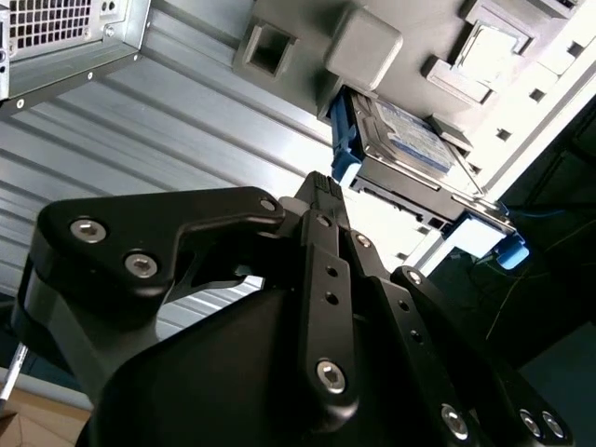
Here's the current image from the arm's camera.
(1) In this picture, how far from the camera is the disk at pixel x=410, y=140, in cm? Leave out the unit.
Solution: 24.1
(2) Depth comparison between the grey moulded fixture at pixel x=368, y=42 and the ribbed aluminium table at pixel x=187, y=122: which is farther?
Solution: ribbed aluminium table
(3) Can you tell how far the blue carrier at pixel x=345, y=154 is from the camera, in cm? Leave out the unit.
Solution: 18.6
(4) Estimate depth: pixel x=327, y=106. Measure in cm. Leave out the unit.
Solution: 28.4
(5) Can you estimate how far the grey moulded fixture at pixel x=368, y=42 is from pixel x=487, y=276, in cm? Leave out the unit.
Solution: 147.7
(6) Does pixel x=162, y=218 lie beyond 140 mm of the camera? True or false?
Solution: false
